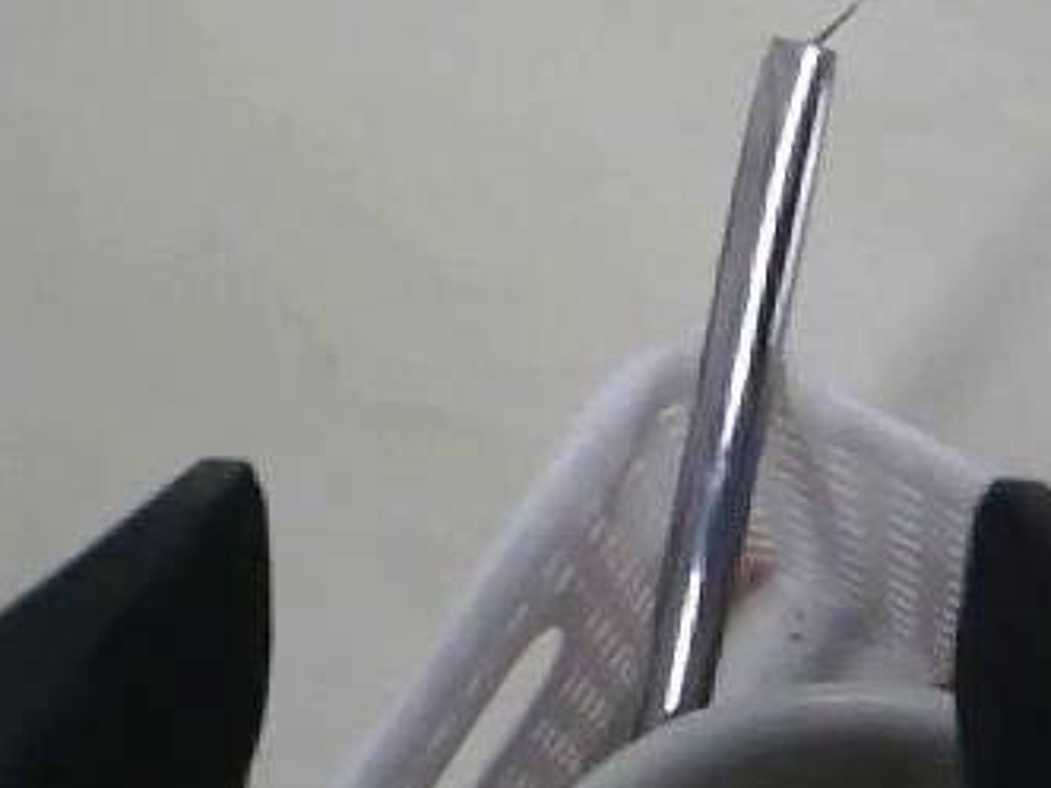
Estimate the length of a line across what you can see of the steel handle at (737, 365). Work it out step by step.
Actual size ≈ 9.8 cm
Edges: (662, 720), (807, 39)
Size in pixels = √((807 - 662)² + (720 - 39)²) = 696 px
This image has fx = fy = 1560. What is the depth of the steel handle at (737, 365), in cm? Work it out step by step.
Depth = focal length × actual size / size in pixels = 1560 × 9.8 / 696 = 22.0 cm
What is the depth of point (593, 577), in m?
0.222
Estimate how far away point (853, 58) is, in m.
0.356
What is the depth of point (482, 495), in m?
0.324
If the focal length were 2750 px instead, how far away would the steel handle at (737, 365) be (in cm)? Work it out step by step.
Depth = focal length × actual size / size in pixels = 2750 × 9.8 / 696 = 38.7 cm
